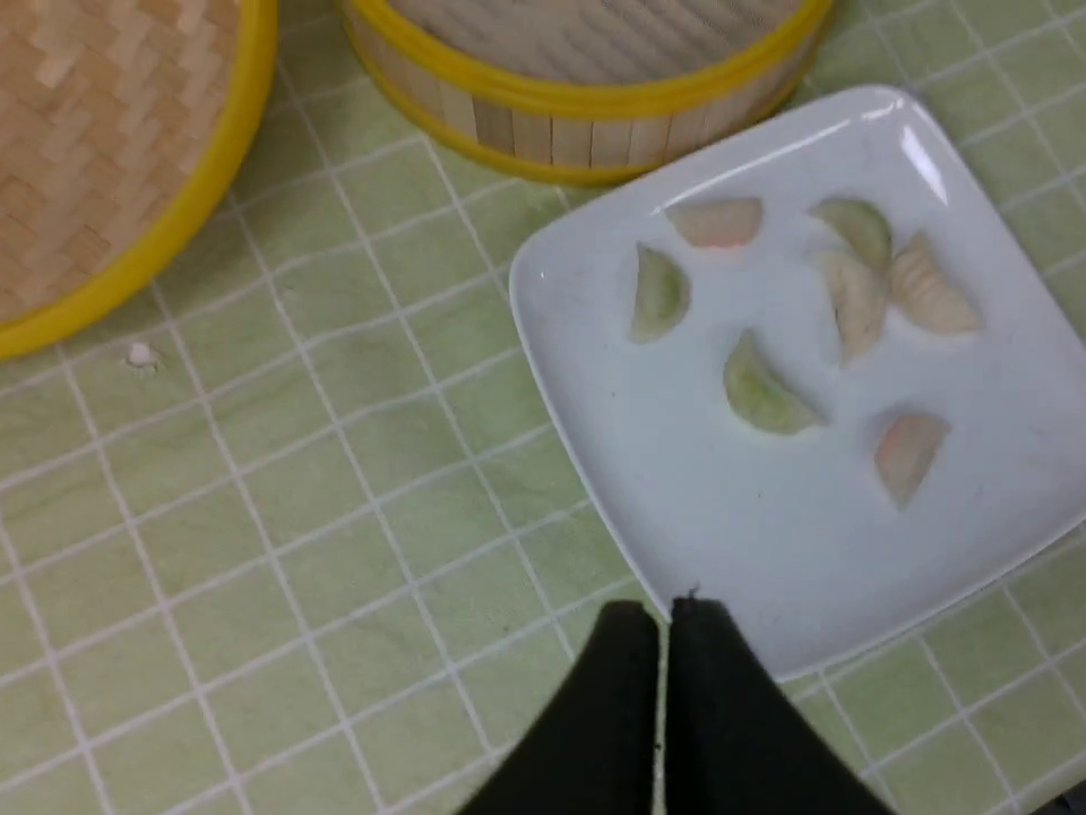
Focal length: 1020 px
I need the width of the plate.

approx. 0.239m

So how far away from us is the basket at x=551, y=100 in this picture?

approx. 0.441m

